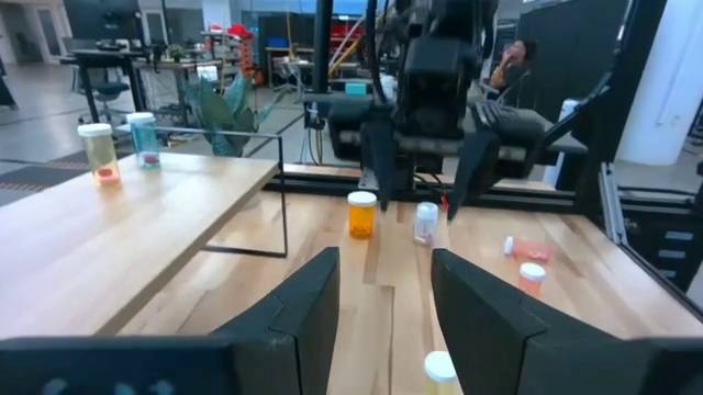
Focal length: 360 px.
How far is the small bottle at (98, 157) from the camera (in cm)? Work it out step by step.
True span ≈ 6.1 cm
Edge pixels: (93, 124), (104, 186)
Span in the image = √((104 − 93)² + (186 − 124)²) = 63 px
Depth = focal length × true span / span in the image = 360 × 6.1 / 63 = 34.9 cm
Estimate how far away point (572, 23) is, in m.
2.837
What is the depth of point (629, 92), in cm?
57.7
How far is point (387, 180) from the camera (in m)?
0.297
